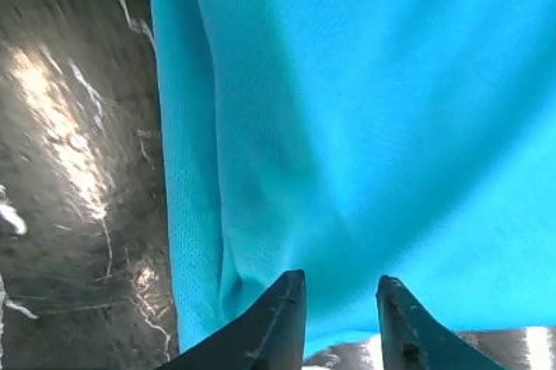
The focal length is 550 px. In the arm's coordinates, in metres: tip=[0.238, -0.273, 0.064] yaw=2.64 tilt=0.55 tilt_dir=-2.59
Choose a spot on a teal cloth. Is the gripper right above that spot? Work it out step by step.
Teal cloth: pixel (504, 94)
Spot straight below the gripper: (318, 247)
Gap right in the picture ≈ 0.056 m
Gap up in the picture ≈ 0.047 m
Picture right, in the arm's axes = (cos(yaw), sin(yaw)) = (cos(2.64), sin(2.64)) = (-0.877, 0.481)
Picture up, in the arm's axes = (-sin(yaw), cos(yaw)) = (-0.481, -0.877)
Move = gap right · picture right + gap up · picture up = 0.056 · (-0.877, 0.481) + 0.047 · (-0.481, -0.877) = (-0.072, -0.014) m
New position = tip + move = (0.238, -0.273) + (-0.072, -0.014) = (0.166, -0.287) m
Distance to move = √((-0.072)² + (-0.014)²) = 0.073 m
Lined up (within 0.02 m)? 0.073 ≥ 0.02, so no
